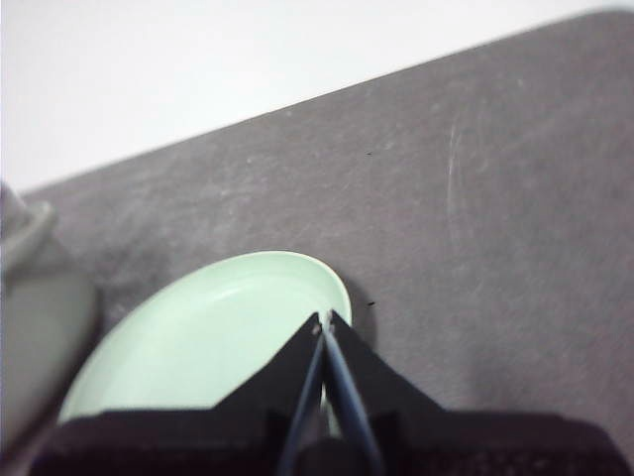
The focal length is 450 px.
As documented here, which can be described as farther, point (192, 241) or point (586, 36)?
point (586, 36)

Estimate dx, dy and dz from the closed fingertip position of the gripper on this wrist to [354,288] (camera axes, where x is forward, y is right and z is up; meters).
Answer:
(0.202, 0.022, -0.013)

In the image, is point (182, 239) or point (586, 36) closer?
point (182, 239)

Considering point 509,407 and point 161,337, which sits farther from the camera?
point 161,337

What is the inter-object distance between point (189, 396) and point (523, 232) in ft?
0.842

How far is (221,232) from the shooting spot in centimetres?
48.3

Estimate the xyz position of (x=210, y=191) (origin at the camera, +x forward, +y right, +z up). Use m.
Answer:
(0.588, -0.151, 0.059)

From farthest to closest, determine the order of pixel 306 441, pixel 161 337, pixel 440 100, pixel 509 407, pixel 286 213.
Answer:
pixel 440 100, pixel 286 213, pixel 161 337, pixel 509 407, pixel 306 441

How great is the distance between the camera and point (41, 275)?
1.059 ft

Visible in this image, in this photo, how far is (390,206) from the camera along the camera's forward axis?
407 mm

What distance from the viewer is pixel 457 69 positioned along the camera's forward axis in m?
0.638

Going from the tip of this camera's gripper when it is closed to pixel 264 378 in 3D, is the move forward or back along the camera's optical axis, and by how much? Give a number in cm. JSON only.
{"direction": "back", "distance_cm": 4.4}

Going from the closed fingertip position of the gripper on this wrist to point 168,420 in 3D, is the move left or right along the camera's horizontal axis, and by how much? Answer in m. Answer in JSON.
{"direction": "left", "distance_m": 0.019}

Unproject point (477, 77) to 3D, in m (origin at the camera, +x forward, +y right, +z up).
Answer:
(0.585, 0.199, 0.207)

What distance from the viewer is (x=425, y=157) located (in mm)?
461

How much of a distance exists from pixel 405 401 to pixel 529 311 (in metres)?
0.212

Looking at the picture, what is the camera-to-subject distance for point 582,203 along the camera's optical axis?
1.059ft

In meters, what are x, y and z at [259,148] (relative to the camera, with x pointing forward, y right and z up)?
(0.660, -0.097, 0.131)

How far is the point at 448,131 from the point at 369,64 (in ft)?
1.015

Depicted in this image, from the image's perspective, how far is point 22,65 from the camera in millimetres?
779

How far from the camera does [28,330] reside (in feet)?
1.022

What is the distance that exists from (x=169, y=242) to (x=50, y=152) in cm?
54.8

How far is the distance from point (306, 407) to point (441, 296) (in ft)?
0.723

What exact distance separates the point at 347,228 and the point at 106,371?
0.730 ft

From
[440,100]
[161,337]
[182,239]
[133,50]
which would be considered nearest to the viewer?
[161,337]

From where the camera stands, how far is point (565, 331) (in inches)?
9.70

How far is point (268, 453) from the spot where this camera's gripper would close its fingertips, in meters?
0.077
